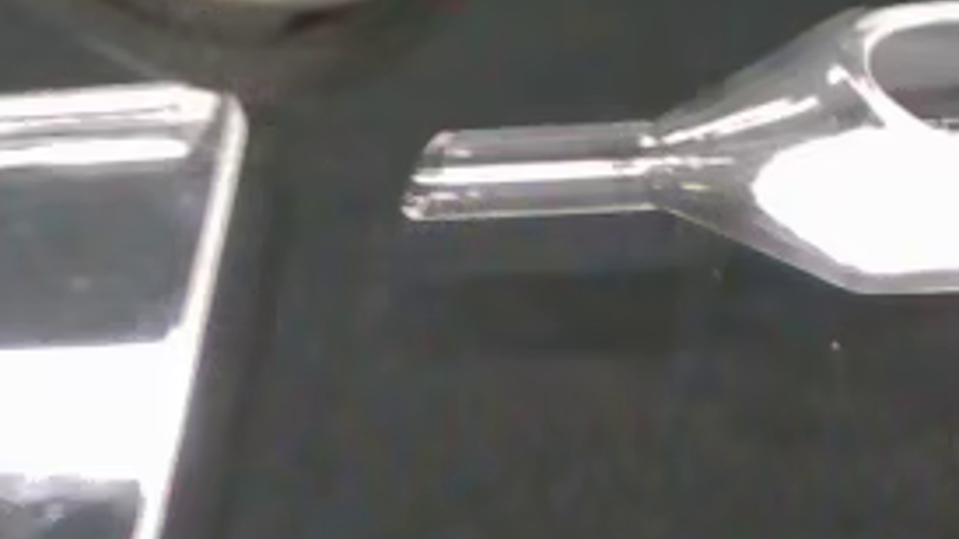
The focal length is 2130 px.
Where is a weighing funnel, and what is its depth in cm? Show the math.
Position in the image: (957, 152)
Opposite edges: (812, 30), (820, 282)
Apparent span = √((820 − 812)² + (282 − 30)²) = 252 px
Actual span ≈ 3.2 cm
Distance from the camera = focal length × actual span / apparent span = 2130 × 3.2 / 252 = 27.0 cm
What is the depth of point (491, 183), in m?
0.296
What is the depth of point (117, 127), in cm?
31.3
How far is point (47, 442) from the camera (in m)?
0.285
